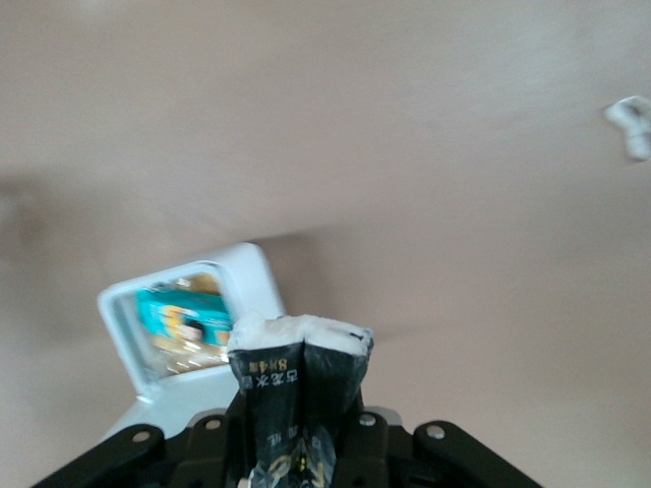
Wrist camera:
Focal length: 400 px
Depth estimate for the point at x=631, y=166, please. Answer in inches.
15.8 in
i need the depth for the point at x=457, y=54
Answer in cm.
40.6 cm
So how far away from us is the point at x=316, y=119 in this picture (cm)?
44.6 cm
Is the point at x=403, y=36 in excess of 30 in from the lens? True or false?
false
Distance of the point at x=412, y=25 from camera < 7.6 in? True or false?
false
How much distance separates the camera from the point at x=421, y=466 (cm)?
10.4 cm
